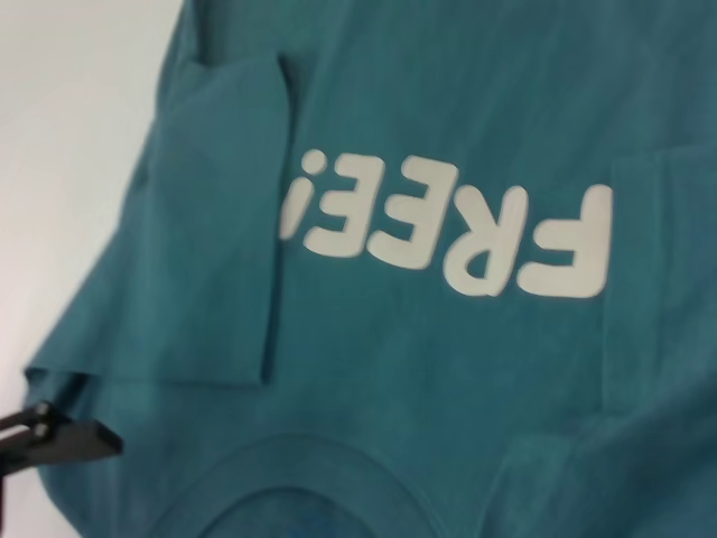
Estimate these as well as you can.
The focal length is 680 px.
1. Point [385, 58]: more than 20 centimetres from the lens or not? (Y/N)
Y.
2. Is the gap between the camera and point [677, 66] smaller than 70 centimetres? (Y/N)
Y.
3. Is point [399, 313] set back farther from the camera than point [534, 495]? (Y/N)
Y.
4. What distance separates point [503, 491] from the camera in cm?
25.7 centimetres.
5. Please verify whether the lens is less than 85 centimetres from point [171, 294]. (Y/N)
Y.
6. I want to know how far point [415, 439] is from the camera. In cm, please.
It's about 28.7 centimetres away.
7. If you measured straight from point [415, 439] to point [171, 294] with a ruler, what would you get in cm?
Approximately 18.0 centimetres.
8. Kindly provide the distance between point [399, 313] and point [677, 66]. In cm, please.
I'd say 15.3 centimetres.
